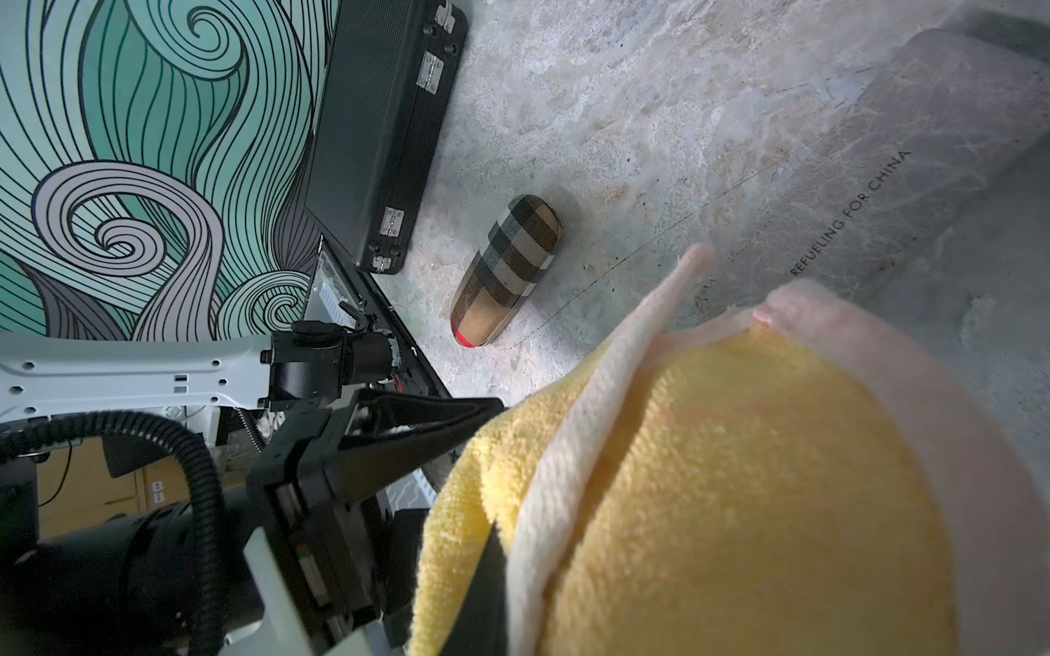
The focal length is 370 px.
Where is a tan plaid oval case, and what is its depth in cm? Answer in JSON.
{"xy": [501, 276], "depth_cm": 34.4}
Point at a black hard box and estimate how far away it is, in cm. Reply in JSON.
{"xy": [399, 42], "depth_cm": 40.1}
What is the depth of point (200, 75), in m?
0.488
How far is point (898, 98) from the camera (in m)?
0.177
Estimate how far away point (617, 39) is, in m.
0.309
